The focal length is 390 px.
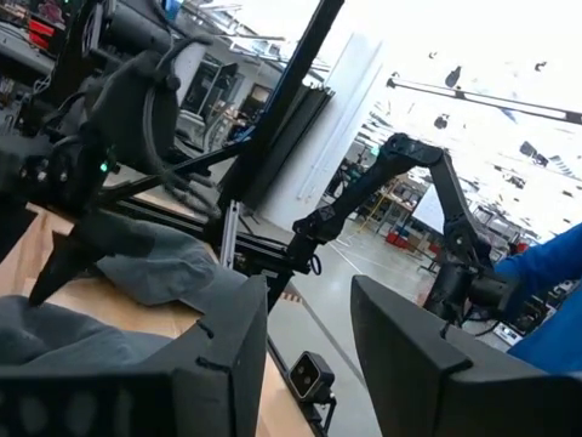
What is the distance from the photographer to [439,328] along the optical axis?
2.89 inches

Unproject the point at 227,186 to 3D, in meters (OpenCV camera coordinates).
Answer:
(-0.134, -0.067, 0.818)

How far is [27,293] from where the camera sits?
35.4 centimetres

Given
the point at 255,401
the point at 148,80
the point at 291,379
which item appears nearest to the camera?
the point at 255,401

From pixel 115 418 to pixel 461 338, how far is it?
0.06 m

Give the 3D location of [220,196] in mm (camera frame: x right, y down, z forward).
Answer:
(-151, -47, 826)

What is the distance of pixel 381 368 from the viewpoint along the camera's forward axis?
83 millimetres

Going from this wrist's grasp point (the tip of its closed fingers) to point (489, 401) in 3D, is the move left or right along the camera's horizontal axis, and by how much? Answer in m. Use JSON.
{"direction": "right", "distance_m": 0.019}

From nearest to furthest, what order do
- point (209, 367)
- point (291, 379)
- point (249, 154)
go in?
1. point (209, 367)
2. point (291, 379)
3. point (249, 154)

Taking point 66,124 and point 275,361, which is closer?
point 66,124

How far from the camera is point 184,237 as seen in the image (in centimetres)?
51.3

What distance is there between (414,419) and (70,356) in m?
0.31

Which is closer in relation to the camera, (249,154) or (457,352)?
(457,352)

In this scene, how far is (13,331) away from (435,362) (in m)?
0.32

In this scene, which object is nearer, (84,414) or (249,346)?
(84,414)

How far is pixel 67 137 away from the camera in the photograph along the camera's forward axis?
0.27 meters

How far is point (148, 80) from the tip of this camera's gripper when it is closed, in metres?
0.22

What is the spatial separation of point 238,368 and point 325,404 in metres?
0.41

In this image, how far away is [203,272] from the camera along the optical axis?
1.712ft

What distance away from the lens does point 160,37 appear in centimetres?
28.4

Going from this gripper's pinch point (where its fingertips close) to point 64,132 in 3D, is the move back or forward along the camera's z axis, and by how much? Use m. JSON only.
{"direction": "forward", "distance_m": 0.171}

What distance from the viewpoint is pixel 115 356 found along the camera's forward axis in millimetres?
324

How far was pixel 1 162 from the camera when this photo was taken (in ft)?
0.78

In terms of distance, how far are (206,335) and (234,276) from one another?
491 mm

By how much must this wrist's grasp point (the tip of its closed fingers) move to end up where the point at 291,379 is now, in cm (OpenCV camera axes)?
(-0.5, 16.3, 33.4)

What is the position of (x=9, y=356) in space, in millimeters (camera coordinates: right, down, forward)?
(-203, 99, 270)

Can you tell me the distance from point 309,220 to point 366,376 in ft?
2.83
